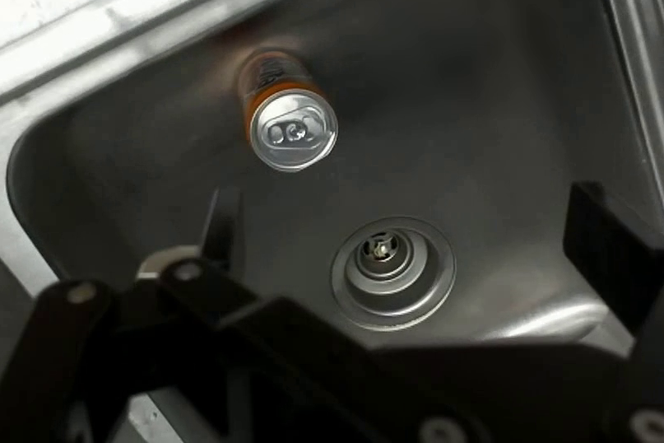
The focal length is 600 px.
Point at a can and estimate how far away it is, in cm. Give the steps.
Location: (288, 112)
Opposite edges: (246, 133), (317, 87)
Apparent span = sqrt((317 - 246)^2 + (133 - 87)^2) = 85 px
True span ≈ 5.1 cm
Distance from the camera = focal length * true span / apparent span = 600 * 5.1 / 85 = 36.0 cm
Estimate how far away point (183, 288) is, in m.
0.109
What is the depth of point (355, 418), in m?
0.073
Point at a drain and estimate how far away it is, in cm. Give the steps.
Location: (394, 260)
Opposite edges: (337, 301), (448, 245)
Apparent span = sqrt((448 - 337)^2 + (301 - 245)^2) = 124 px
True span ≈ 11.3 cm
Distance from the camera = focal length * true span / apparent span = 600 * 11.3 / 124 = 54.7 cm
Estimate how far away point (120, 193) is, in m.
0.469
